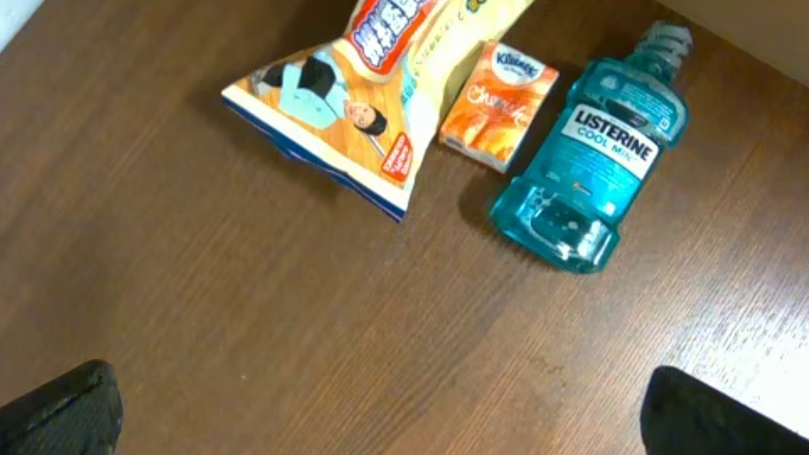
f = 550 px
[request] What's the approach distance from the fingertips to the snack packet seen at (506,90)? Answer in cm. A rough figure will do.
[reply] 29
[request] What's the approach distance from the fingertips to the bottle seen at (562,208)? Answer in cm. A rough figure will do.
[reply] 24
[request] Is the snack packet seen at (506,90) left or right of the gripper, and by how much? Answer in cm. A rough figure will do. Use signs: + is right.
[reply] 8
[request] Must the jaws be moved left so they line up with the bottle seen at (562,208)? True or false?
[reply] False
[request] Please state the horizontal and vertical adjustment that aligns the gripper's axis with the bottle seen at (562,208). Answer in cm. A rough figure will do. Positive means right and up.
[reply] 11, -8
